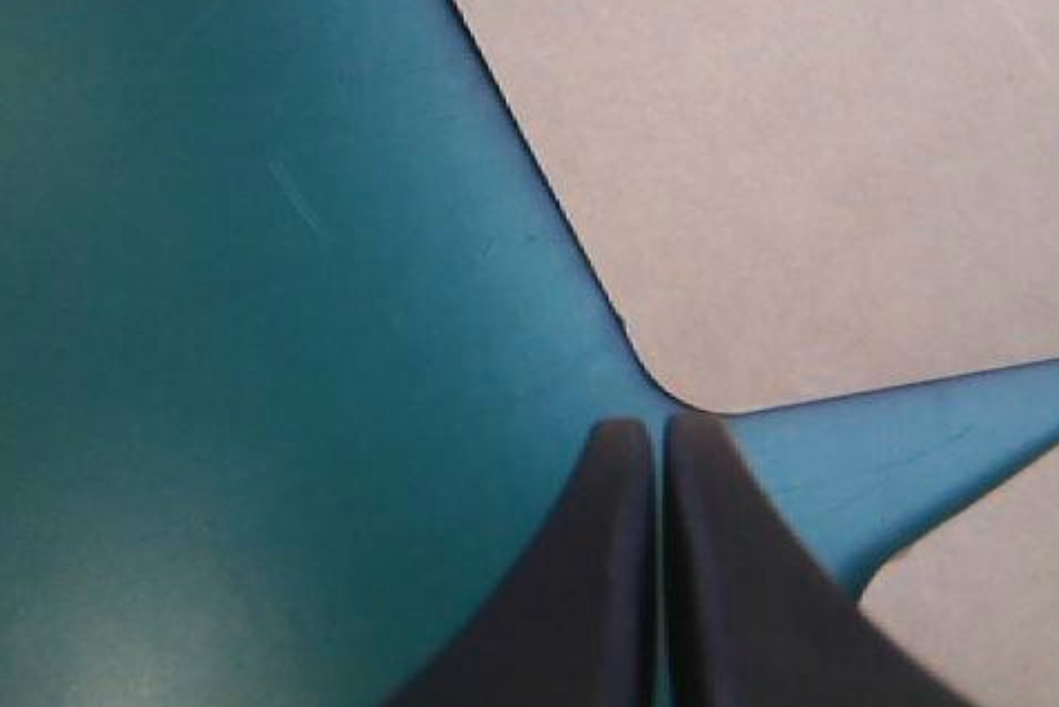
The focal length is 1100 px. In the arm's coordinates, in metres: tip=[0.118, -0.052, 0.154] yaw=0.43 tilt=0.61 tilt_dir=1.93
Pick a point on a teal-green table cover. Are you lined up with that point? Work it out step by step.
Teal-green table cover: pixel (192, 288)
Going straight down, the gripper lands at: (637, 494)
Gap right in the image ≈ -0.085 m
Gap up in the image ≈ 0.041 m
Image right, in the arm's axes = (cos(yaw), sin(yaw)) = (cos(0.43), sin(0.43)) = (0.909, 0.417)
Image up, in the arm's axes = (-sin(yaw), cos(yaw)) = (-0.417, 0.909)
Move = gap right · image right + gap up · image up = -0.085 · (0.909, 0.417) + 0.041 · (-0.417, 0.909) = (-0.094, 0.002) m
Goal = tip + move = (0.118, -0.052) + (-0.094, 0.002) = (0.024, -0.050) m
Length of the move = √((-0.094)² + 0.002²) = 0.094 m
Lined up (within 0.02 m)? 0.094 ≥ 0.02, so no
